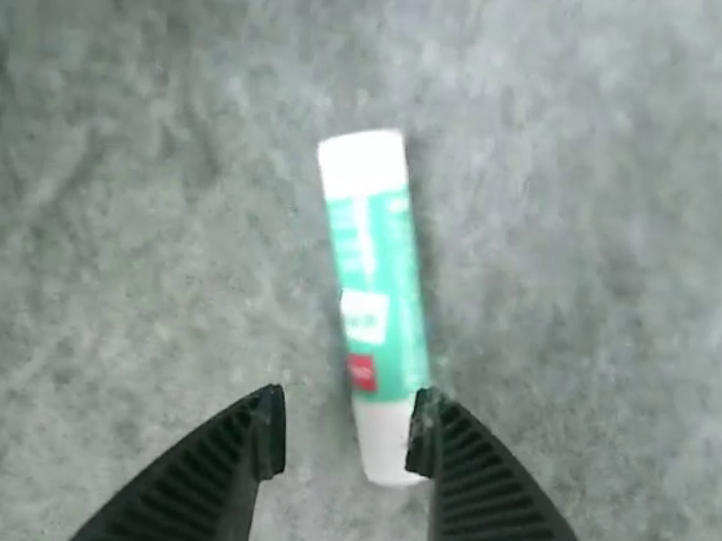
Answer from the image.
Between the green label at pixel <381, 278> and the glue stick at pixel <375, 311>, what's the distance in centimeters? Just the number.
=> 0.8
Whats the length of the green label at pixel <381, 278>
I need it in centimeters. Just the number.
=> 4.9
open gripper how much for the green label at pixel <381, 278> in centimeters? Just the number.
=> 1.9
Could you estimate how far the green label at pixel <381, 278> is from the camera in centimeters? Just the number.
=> 13.6
